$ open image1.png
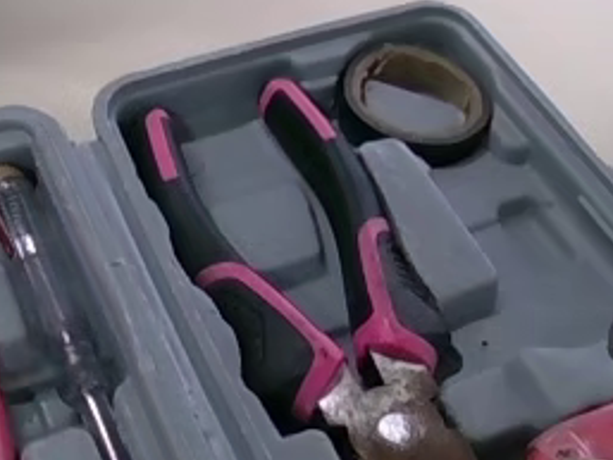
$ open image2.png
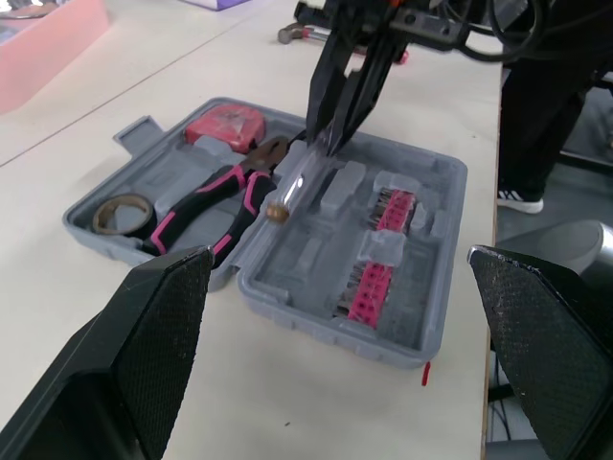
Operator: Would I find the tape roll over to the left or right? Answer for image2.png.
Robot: left
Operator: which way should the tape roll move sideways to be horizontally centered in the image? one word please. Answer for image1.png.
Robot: left
